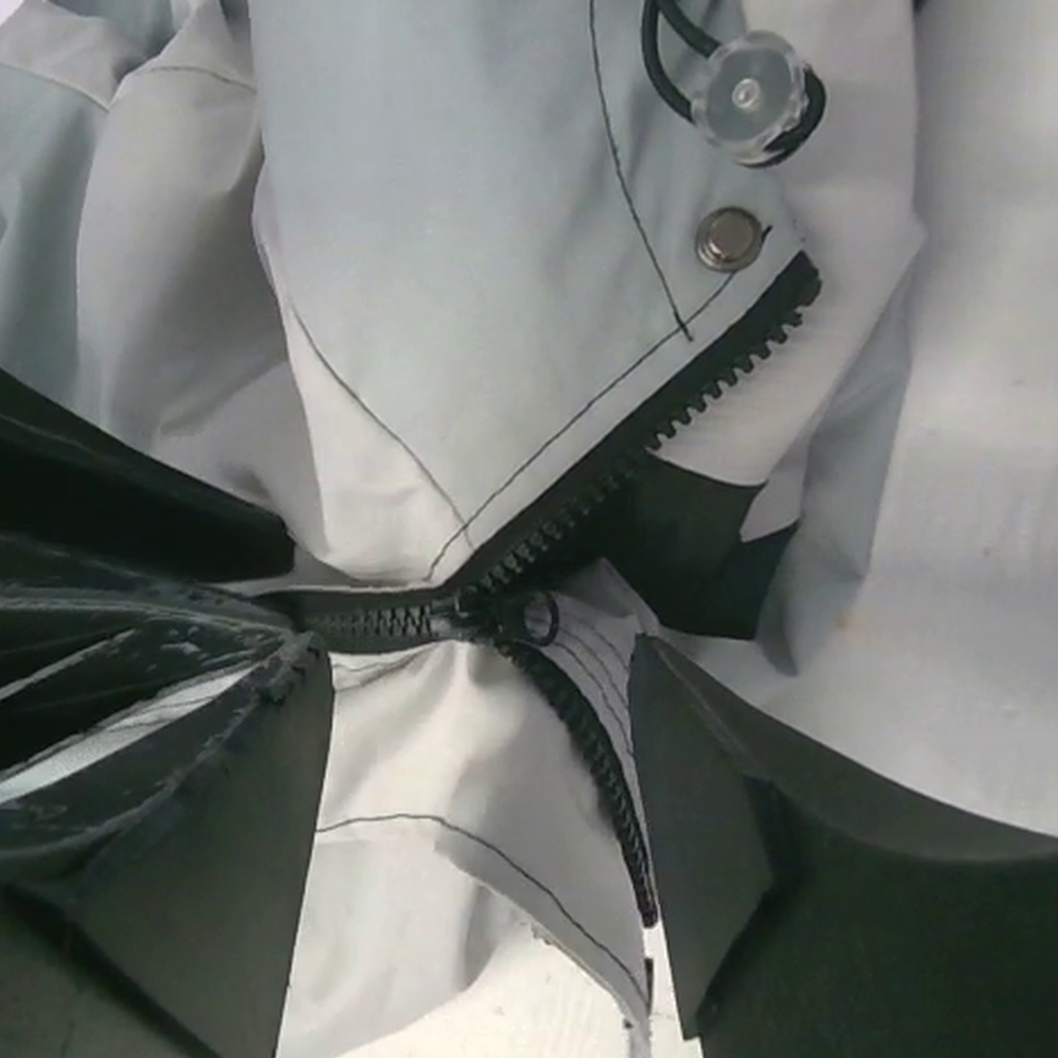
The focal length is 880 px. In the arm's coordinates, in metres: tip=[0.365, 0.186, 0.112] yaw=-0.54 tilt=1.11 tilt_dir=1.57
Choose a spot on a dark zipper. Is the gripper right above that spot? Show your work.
Dark zipper: pixel (482, 609)
Spot straight below the gripper: (748, 621)
Error right in the picture ≈ -0.024 m
Error up in the picture ≈ 0.004 m
Picture right, in the arm's axes = (cos(yaw), sin(yaw)) = (cos(-0.54), sin(-0.54)) = (0.858, -0.514)
Picture up, in the arm's axes = (-sin(yaw), cos(yaw)) = (0.514, 0.858)
Move = error right × picture right + error up × picture up = -0.024 × (0.858, -0.514) + 0.004 × (0.514, 0.858) = (-0.019, 0.016) m
Goal = tip + move = (0.365, 0.186) + (-0.019, 0.016) = (0.346, 0.202) m
Distance to move = √((-0.019)² + 0.016²) = 0.025 m
Lined up (within 0.02 m)? 0.025 ≥ 0.02, so no
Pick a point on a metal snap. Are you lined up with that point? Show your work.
Metal snap: pixel (729, 236)
Spot straight below the gripper: (748, 621)
Error right in the picture ≈ 0.031 m, ignoring height (the point only appears left of the landing spot because of the viewpoint)
Error up in the picture ≈ 0.070 m
Picture right, in the arm's axes = (cos(yaw), sin(yaw)) = (cos(-0.54), sin(-0.54)) = (0.858, -0.514)
Picture up, in the arm's axes = (-sin(yaw), cos(yaw)) = (0.514, 0.858)
Move = error right × picture right + error up × picture up = 0.031 × (0.858, -0.514) + 0.070 × (0.514, 0.858) = (0.063, 0.044) m
Goal = tip + move = (0.365, 0.186) + (0.063, 0.044) = (0.428, 0.230) m
Distance to move = √(0.063² + 0.044²) = 0.077 m
Lined up (within 0.02 m)? 0.077 ≥ 0.02, so no
